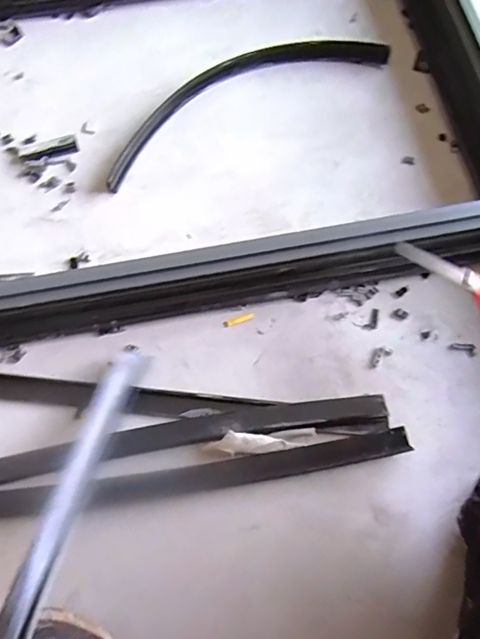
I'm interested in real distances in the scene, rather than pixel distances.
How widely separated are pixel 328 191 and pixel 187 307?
10.78 inches

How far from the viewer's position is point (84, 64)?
0.78m

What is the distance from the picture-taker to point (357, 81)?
761 millimetres

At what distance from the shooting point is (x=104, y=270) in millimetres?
598

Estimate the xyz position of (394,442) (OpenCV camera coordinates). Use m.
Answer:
(0.184, 0.146, 0.564)

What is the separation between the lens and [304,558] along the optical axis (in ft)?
1.80

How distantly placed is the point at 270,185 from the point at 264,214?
0.04 m

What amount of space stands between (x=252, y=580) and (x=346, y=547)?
0.374 feet

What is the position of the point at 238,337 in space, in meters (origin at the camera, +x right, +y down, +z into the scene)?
(-0.002, 0.023, 0.627)

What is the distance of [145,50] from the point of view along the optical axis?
792 millimetres

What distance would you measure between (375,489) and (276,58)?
66.9cm

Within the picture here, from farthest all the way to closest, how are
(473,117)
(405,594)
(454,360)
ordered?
(473,117) → (454,360) → (405,594)

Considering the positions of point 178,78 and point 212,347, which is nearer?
point 212,347

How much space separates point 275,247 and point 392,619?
17.48 inches

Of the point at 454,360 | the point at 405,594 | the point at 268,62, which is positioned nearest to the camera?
the point at 405,594

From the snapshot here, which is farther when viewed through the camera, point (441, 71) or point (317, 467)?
point (441, 71)

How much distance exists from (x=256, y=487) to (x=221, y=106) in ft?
1.90

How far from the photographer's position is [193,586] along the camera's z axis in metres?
0.54

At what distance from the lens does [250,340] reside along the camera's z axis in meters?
0.63

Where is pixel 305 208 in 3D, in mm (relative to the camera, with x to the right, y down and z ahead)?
(94, -160, 685)

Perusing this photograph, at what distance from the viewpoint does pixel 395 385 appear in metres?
0.60

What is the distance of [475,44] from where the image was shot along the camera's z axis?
0.68m
